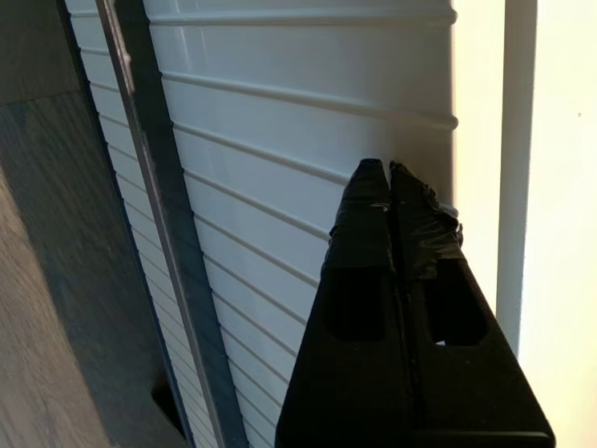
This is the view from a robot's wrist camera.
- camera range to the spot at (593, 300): 7.2 inches.
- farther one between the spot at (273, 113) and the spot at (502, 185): The spot at (273, 113).
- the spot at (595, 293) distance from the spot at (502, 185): 3.2 inches.
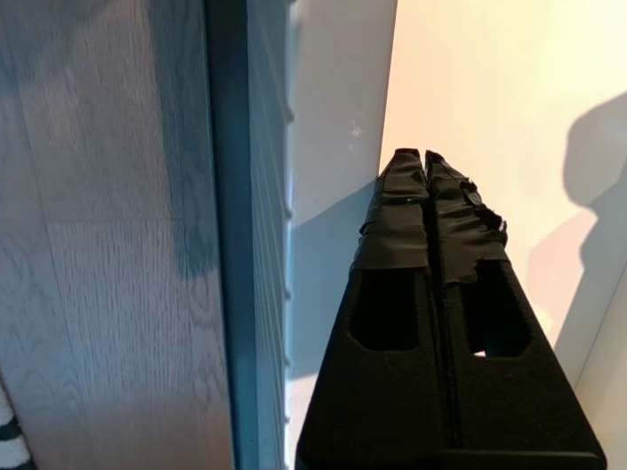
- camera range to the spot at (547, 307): 12.7 inches.
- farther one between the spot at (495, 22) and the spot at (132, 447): The spot at (132, 447).
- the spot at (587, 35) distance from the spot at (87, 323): 22.9 inches.
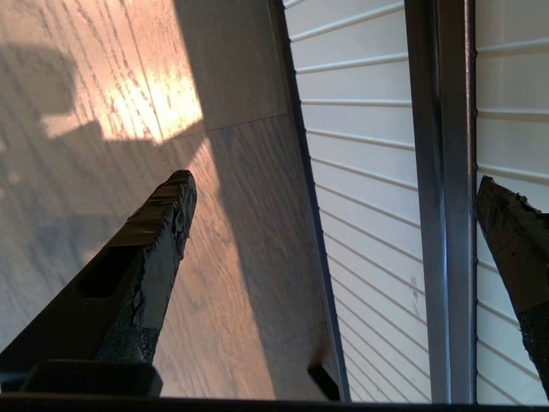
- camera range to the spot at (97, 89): 12.7 inches.
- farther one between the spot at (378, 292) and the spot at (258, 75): The spot at (258, 75).
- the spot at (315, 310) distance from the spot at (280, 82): 10.9 inches.
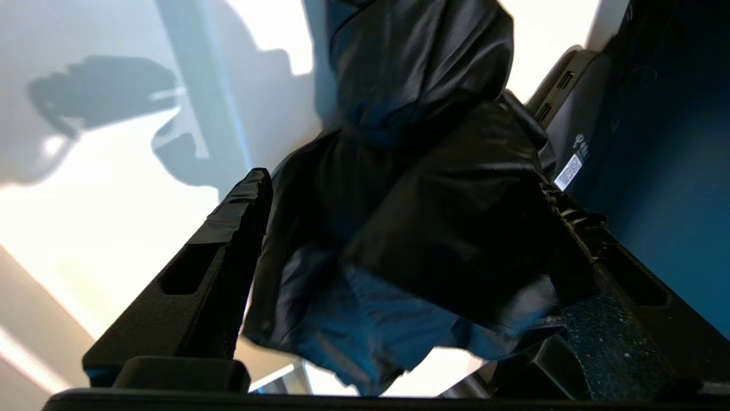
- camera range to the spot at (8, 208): 9.7 inches.
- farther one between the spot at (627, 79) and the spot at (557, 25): The spot at (627, 79).
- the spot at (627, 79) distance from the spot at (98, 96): 15.2 inches.
